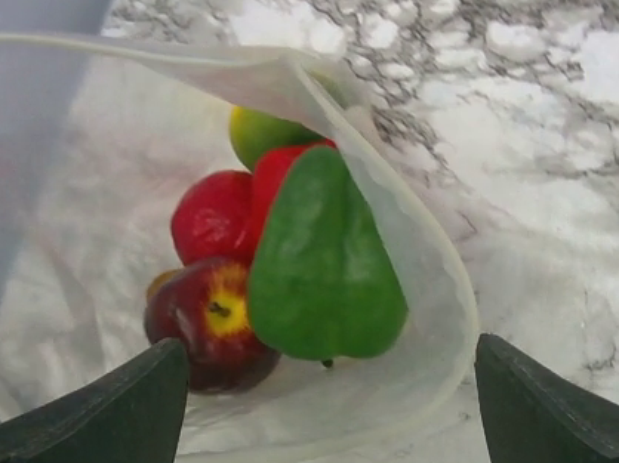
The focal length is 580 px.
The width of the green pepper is six centimetres.
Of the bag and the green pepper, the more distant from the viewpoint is the bag.
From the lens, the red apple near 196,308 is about twenty-eight centimetres away.
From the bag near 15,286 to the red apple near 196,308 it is thirty-four centimetres.
